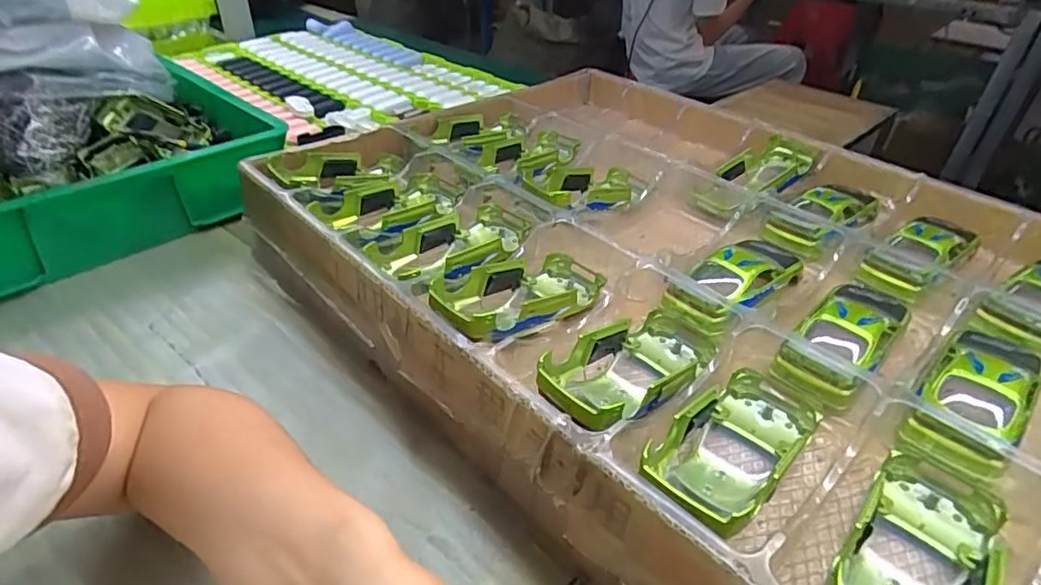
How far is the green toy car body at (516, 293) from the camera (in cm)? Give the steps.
Endpoints: (442, 317), (597, 272)
Actual size ~ 11.0 cm
Apparent size = sqrt((597 - 442)**2 + (317 - 272)**2) = 161 px
Focal length ~ 580 px
Depth = focal length * actual size / apparent size = 580 * 11.0 / 161 = 39.6 cm
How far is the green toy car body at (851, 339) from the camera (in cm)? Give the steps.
Endpoints: (870, 288), (805, 392)
Actual size ~ 7.9 cm
Apparent size = sqrt((870 - 805)**2 + (392 - 288)**2) = 123 px
Depth = focal length * actual size / apparent size = 580 * 7.9 / 123 = 37.3 cm
